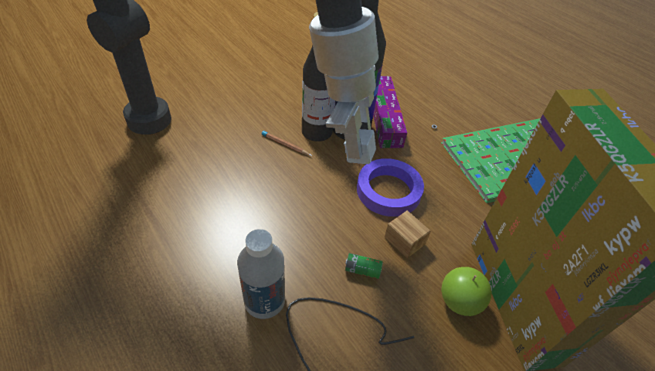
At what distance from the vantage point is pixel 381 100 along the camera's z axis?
83.9 cm

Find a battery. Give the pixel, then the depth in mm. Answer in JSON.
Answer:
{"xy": [364, 266], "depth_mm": 600}

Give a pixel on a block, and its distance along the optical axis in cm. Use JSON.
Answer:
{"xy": [407, 233], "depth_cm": 62.7}

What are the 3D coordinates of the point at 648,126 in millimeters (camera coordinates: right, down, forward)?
(678, -125, 900)

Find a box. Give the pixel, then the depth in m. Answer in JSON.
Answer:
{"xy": [388, 117], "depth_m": 0.805}

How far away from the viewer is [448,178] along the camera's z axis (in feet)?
2.49

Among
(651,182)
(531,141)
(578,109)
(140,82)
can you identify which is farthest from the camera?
(140,82)

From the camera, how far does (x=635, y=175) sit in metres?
0.37

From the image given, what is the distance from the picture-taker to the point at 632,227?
14.38 inches

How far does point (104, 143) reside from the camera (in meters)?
0.77

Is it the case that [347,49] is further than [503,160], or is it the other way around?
[503,160]

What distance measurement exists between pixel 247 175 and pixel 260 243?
0.914 feet

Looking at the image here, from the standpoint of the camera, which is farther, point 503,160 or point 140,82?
point 503,160

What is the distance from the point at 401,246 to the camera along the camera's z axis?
638 millimetres

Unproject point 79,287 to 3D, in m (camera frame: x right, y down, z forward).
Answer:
(-0.337, 0.138, 0.578)

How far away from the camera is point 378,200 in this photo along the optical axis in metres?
0.68

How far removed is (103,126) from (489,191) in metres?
0.71

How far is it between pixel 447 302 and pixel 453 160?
1.022 ft

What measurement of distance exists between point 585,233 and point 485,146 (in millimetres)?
405

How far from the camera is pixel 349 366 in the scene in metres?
0.53
